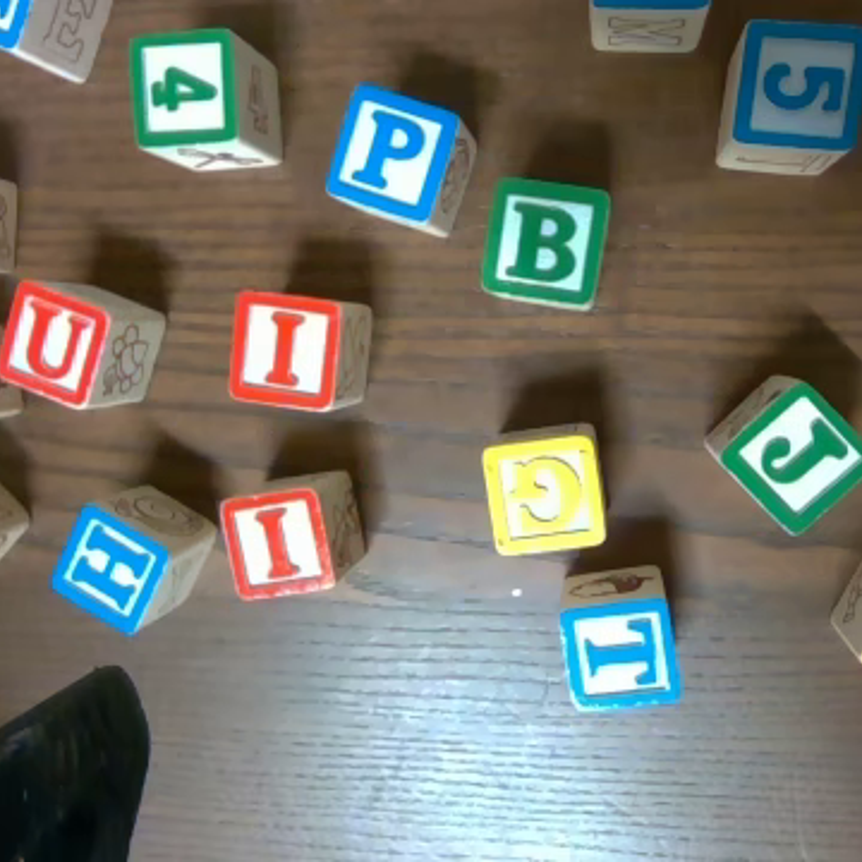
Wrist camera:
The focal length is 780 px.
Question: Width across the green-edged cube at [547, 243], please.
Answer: Approx. 30 mm.

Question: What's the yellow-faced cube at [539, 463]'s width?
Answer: Approx. 30 mm.

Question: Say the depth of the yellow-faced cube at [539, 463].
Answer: Approx. 209 mm.

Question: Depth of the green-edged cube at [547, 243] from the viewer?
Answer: Approx. 202 mm.

